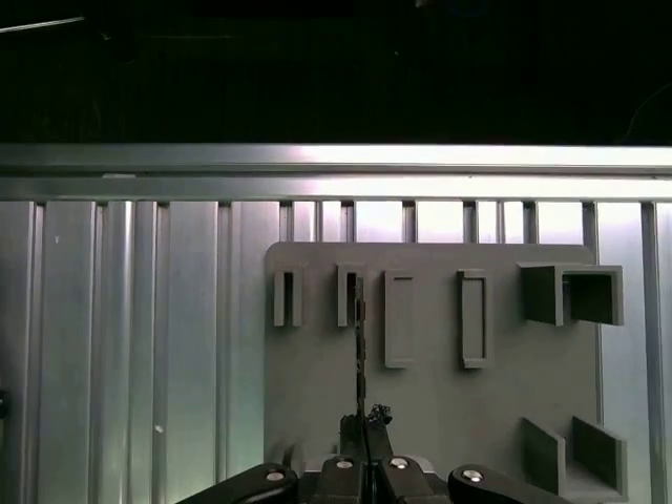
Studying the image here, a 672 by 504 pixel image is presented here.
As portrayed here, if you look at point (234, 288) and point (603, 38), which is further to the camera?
point (603, 38)

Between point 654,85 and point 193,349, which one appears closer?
point 193,349

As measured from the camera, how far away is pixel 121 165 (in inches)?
10.36

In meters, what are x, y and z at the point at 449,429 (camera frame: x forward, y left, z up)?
(0.256, -0.071, -0.107)

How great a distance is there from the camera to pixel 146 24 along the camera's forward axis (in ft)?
3.353

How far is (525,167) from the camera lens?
270mm

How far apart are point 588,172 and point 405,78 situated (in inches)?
33.55

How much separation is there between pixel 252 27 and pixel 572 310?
3.414ft

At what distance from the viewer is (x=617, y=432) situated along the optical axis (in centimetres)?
26.4

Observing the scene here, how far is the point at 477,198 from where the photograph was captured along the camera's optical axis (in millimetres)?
270

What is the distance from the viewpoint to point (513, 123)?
3.402ft

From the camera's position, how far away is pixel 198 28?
1025 millimetres

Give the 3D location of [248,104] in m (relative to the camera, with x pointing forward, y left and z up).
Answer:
(1.013, 0.210, 0.374)

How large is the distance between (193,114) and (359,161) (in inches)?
34.23

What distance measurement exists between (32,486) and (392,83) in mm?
1019

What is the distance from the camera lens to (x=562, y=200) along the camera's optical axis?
272 millimetres

